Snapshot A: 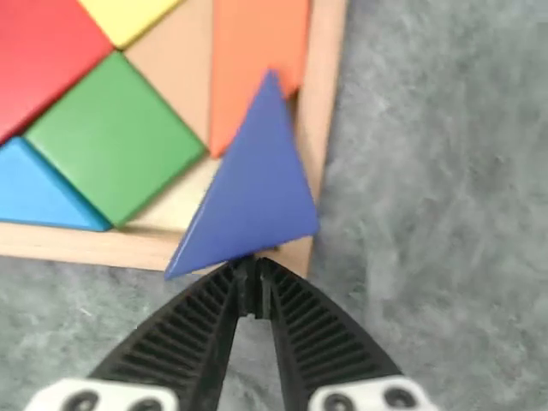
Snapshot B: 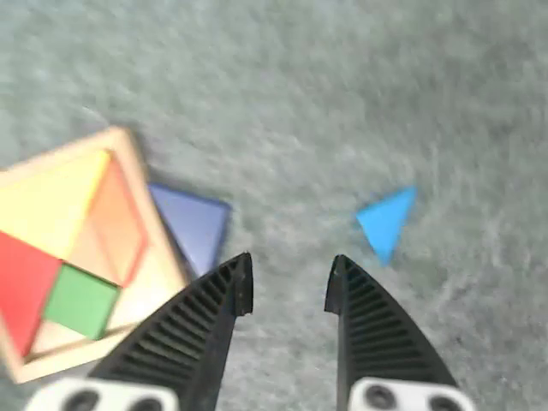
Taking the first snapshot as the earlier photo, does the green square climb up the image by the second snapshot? no
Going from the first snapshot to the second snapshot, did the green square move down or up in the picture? down
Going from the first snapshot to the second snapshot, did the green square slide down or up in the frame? down
